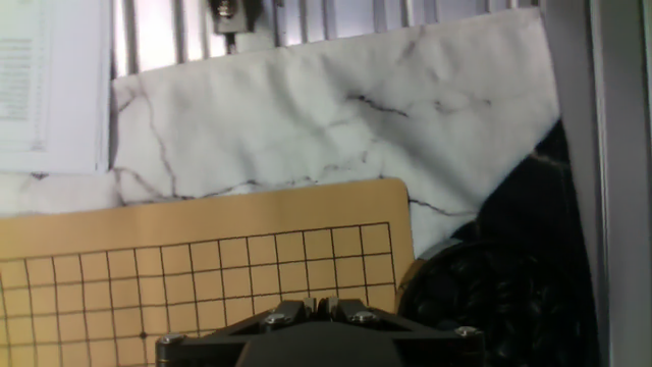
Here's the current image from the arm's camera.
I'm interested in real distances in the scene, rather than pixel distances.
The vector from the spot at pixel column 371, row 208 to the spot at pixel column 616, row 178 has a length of nineteen centimetres.
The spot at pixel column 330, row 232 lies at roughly thirty-six centimetres from the camera.
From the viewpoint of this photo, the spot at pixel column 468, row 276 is thirty-two centimetres away.
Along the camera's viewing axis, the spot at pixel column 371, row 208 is thirty-six centimetres out.
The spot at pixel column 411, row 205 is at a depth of thirty-six centimetres.
